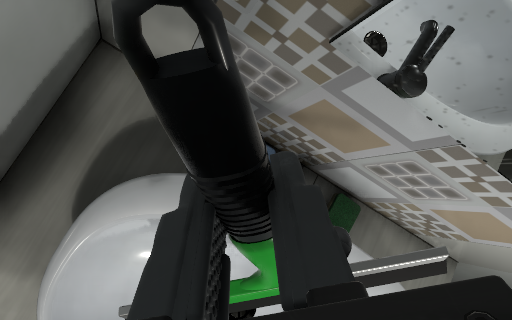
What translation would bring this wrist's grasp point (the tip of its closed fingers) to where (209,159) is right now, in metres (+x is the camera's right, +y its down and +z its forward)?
(-0.008, -0.012, -0.057)

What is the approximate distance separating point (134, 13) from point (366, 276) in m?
0.23

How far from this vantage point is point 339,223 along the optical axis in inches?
24.51

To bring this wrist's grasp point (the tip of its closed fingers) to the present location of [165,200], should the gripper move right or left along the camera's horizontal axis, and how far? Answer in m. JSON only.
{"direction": "left", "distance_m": 0.098}

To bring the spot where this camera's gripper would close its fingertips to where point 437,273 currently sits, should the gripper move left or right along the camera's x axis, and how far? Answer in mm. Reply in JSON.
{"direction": "right", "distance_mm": 125}

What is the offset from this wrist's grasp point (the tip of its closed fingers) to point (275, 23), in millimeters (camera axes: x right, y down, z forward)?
(20, -124, 154)

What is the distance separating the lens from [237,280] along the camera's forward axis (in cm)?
24.4

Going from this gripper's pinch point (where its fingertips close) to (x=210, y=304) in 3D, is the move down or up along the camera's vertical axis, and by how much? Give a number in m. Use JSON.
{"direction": "down", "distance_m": 0.028}

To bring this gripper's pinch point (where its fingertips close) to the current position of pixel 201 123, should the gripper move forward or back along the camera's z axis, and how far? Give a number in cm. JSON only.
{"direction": "back", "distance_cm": 7.0}

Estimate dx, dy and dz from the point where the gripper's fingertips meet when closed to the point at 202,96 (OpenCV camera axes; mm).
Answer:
(-8, -25, -75)

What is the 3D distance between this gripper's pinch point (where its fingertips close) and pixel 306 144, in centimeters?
38.8

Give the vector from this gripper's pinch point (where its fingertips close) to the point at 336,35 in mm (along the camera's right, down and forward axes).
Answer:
(64, -106, 128)

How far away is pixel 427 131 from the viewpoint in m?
0.35

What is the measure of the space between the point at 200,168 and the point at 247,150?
0.01 metres

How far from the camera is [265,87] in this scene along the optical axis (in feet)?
1.40

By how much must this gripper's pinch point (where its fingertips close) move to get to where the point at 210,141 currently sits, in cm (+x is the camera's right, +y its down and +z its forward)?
(-0.7, -1.7, -6.4)

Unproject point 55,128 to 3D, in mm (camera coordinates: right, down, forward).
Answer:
(-275, -43, 511)

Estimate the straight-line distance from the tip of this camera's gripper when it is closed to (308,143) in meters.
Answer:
0.38

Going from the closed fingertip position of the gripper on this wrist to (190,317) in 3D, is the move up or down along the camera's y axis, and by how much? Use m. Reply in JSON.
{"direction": "down", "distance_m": 0.022}

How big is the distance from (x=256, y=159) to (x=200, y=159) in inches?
0.62
